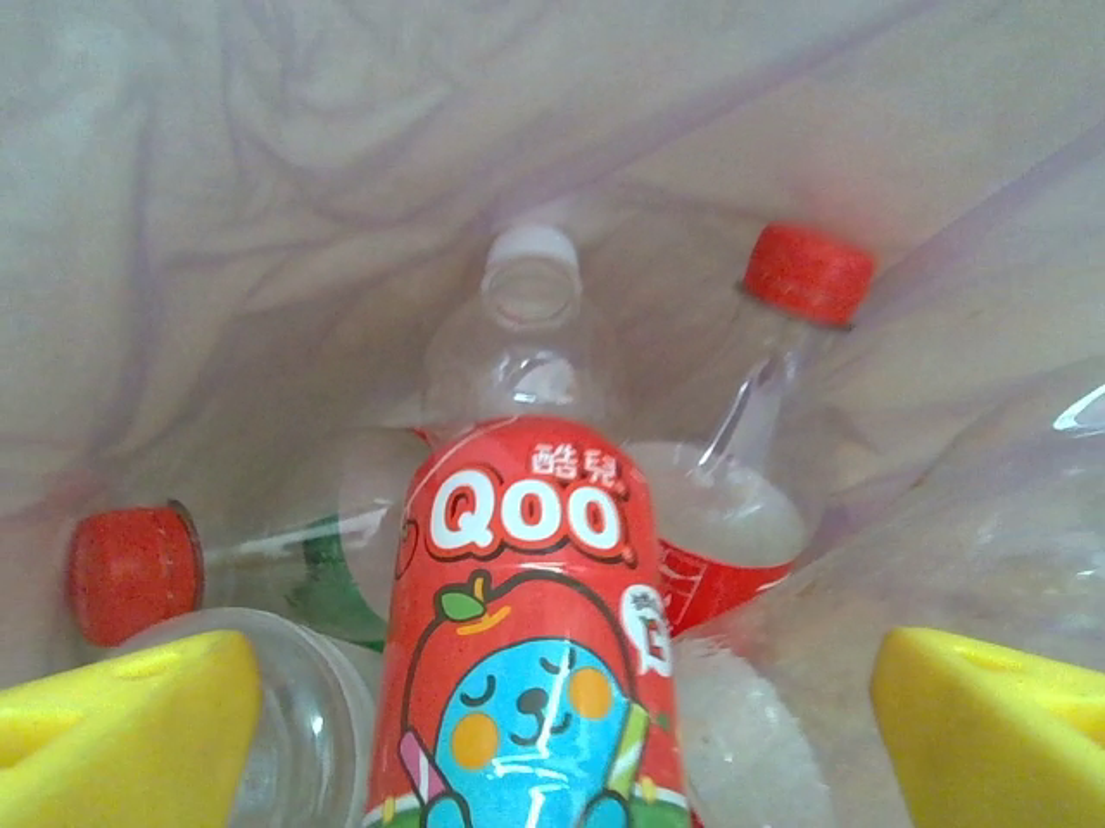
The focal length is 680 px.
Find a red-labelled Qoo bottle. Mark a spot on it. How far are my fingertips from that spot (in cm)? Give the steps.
Where the fingertips would meet: at (564, 665), depth ≈ 9.4 cm
Red-labelled Qoo bottle: at (527, 639), depth ≈ 12.1 cm
Ahead = object depth - fingertip depth = 12.1 - 9.4 = 2.7 cm
Right of the fingertips ≈ -0.6 cm
Down from the fingertips ≈ 0.6 cm
Straight-line distance = √(ahead² + right² + down²) = √(2.7² + (-0.6)² + 0.6²) = 2.8 cm
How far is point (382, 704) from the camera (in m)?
0.131
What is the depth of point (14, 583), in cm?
13.8
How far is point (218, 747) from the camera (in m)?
0.086
